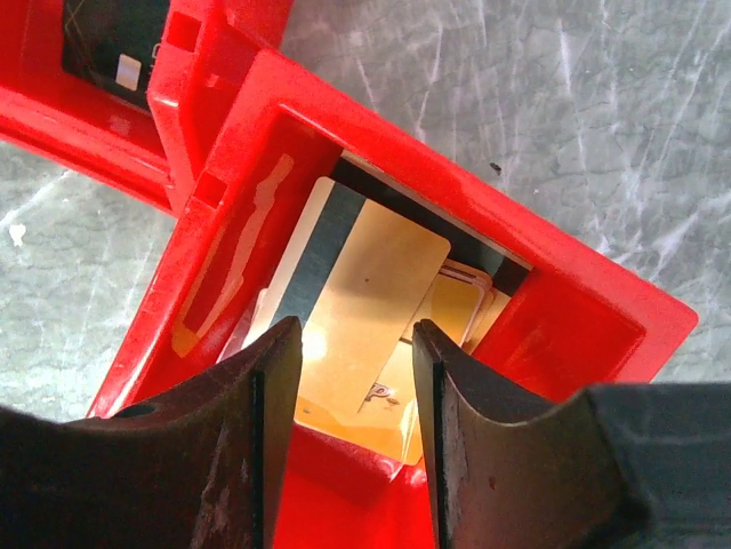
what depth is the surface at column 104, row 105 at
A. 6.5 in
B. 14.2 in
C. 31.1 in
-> A
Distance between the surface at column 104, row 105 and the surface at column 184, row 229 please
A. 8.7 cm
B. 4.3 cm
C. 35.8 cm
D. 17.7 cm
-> A
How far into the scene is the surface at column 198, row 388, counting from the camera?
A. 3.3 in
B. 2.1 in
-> A
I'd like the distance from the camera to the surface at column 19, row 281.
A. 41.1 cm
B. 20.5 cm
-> B
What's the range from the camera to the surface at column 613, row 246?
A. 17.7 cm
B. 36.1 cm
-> A
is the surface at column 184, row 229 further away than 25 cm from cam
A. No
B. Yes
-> A
